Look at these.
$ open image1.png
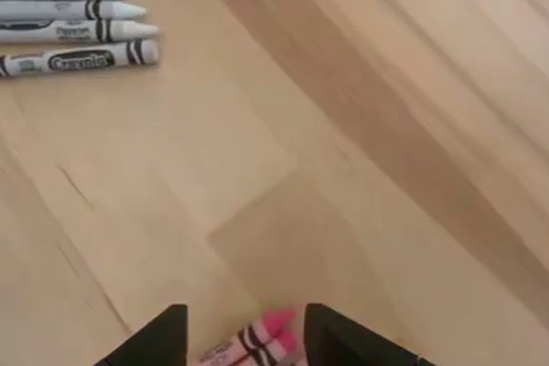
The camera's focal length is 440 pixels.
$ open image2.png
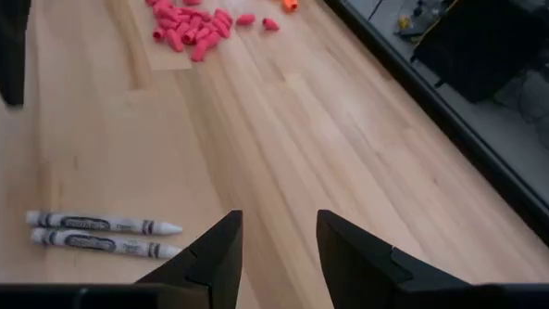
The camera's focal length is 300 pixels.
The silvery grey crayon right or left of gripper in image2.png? Left.
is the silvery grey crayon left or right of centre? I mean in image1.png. Left.
